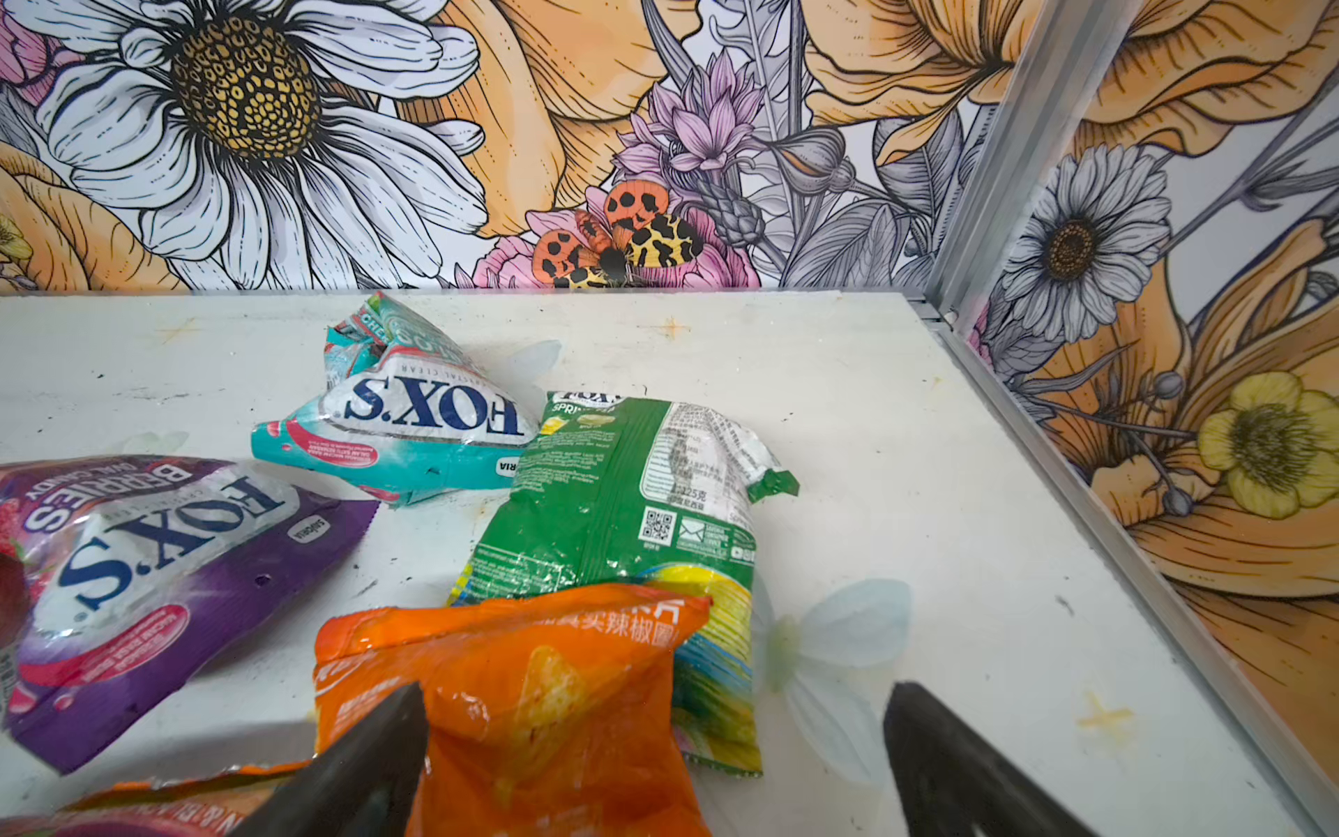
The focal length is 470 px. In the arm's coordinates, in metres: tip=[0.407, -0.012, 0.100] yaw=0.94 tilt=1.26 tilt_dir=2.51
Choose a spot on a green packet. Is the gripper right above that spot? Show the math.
Green packet: at (639, 475)
Going straight down, the gripper lands at: (651, 785)
Offset right in the picture ≈ -0.005 m
Offset up in the picture ≈ 0.088 m
Picture right, in the arm's axes = (cos(yaw), sin(yaw)) = (cos(0.94), sin(0.94)) = (0.590, 0.808)
Picture up, in the arm's axes = (-sin(yaw), cos(yaw)) = (-0.808, 0.590)
Move = offset right × picture right + offset up × picture up = -0.005 × (0.590, 0.808) + 0.088 × (-0.808, 0.590) = (-0.074, 0.048) m
Target = tip + move = (0.407, -0.012) + (-0.074, 0.048) = (0.333, 0.036) m
Length of the move = √((-0.074)² + 0.048²) = 0.088 m
Lined up (within 0.02 m)? 0.088 ≥ 0.02, so no
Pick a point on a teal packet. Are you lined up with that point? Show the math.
Teal packet: at (411, 428)
Going straight down, the gripper lands at: (651, 785)
Offset right in the picture ≈ -0.104 m
Offset up in the picture ≈ 0.119 m
Picture right, in the arm's axes = (cos(yaw), sin(yaw)) = (cos(0.94), sin(0.94)) = (0.590, 0.808)
Picture up, in the arm's axes = (-sin(yaw), cos(yaw)) = (-0.808, 0.590)
Move = offset right × picture right + offset up × picture up = -0.104 × (0.590, 0.808) + 0.119 × (-0.808, 0.590) = (-0.158, -0.014) m
Target = tip + move = (0.407, -0.012) + (-0.158, -0.014) = (0.249, -0.026) m
Length of the move = √((-0.158)² + (-0.014)²) = 0.159 m
Lined up (within 0.02 m)? 0.159 ≥ 0.02, so no
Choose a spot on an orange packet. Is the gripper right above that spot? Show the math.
Orange packet: at (546, 678)
Going straight down, the gripper lands at: (651, 785)
Offset right in the picture ≈ -0.026 m
Offset up in the picture ≈ 0.013 m
Picture right, in the arm's axes = (cos(yaw), sin(yaw)) = (cos(0.94), sin(0.94)) = (0.590, 0.808)
Picture up, in the arm's axes = (-sin(yaw), cos(yaw)) = (-0.808, 0.590)
Move = offset right × picture right + offset up × picture up = -0.026 × (0.590, 0.808) + 0.013 × (-0.808, 0.590) = (-0.026, -0.013) m
Target = tip + move = (0.407, -0.012) + (-0.026, -0.013) = (0.381, -0.025) m
Length of the move = √((-0.026)² + (-0.013)²) = 0.029 m
Lined up (within 0.02 m)? 0.029 ≥ 0.02, so no
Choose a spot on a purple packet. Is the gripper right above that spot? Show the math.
Purple packet: at (164, 550)
Going straight down, the gripper lands at: (651, 785)
Offset right in the picture ≈ -0.170 m
Offset up in the picture ≈ 0.063 m
Picture right, in the arm's axes = (cos(yaw), sin(yaw)) = (cos(0.94), sin(0.94)) = (0.590, 0.808)
Picture up, in the arm's axes = (-sin(yaw), cos(yaw)) = (-0.808, 0.590)
Move = offset right × picture right + offset up × picture up = -0.170 × (0.590, 0.808) + 0.063 × (-0.808, 0.590) = (-0.151, -0.100) m
Target = tip + move = (0.407, -0.012) + (-0.151, -0.100) = (0.256, -0.112) m
Length of the move = √((-0.151)² + (-0.100)²) = 0.181 m
Lined up (within 0.02 m)? 0.181 ≥ 0.02, so no
